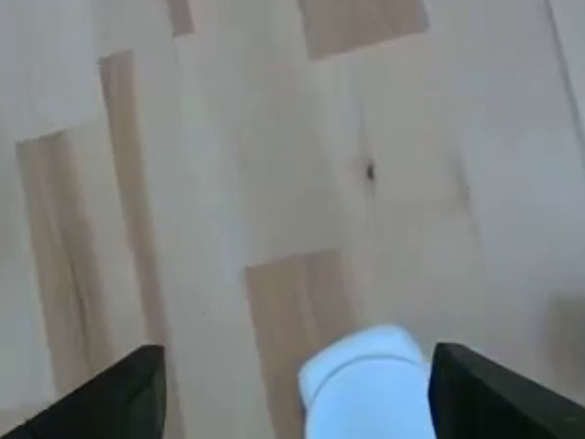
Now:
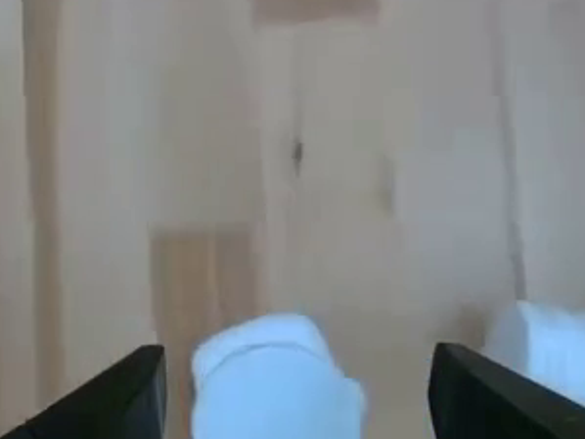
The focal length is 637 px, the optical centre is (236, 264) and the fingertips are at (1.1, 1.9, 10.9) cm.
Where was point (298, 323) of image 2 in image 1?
[392, 333]
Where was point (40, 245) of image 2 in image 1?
[145, 296]
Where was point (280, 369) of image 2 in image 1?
[379, 379]
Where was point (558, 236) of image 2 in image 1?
out of view
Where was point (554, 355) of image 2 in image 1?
out of view
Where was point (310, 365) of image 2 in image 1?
[407, 372]
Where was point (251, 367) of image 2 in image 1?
[352, 380]
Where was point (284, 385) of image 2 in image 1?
[384, 394]
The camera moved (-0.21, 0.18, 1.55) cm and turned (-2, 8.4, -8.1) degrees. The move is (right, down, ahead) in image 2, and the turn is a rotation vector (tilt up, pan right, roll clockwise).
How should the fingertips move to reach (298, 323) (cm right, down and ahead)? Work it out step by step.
Same point in image 1: (392, 333)
Lens distortion: small
Without the rotation = (392, 333) rotated by (2, -8.4, 8.1) degrees = (286, 323)
Parallax in x = 286 - 298 = -12 px
Pixels from centre = 286 - 236 = 50 px
Depth = (focal length * move right - pixels from centre * move ahead) / parallax = (637 * (-0.21) - 50 * 1.55) / (-12) = (-133.77 - 77.5) / (-12) = -211.27 / (-12) = 17.6 cm
Right of the camera = (x - centre x) * depth / focal length = (298 - 236) * 17.6 / 637 = 1.7 cm
Down from the camera = (y - centre y) * depth / focal length = (323 - 264) * 17.6 / 637 = 1.6 cm
From the fingertips = (right, down, depth) - fingertips = (1.7, 1.6, 17.6) - (1.1, 1.9, 10.9) = (0.6, -0.3, 6.7) cm
Between the fingers? no
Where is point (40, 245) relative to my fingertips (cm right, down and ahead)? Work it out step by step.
Same point in image 1: (145, 296)
Lens distortion: small
Without the rotation = (145, 296) rotated by (2, -8.4, 8.1) degrees = (45, 254)
Parallax in y = 254 - 245 = 9 px, too small to triangulate
Depth by eye: about 23.4 cm
Right of the camera = (x - centre x) * depth / focal length = (40 - 236) * 23.4 / 637 = -7.2 cm
Down from the camera = (y - centre y) * depth / focal length = (245 - 264) * 23.4 / 637 = -0.7 cm
From the fingertips = (right, down, depth) - fingertips = (-7.2, -0.7, 23.4) - (1.1, 1.9, 10.9) = (-8.3, -2.6, 12.5) cm
Between the fingers? no
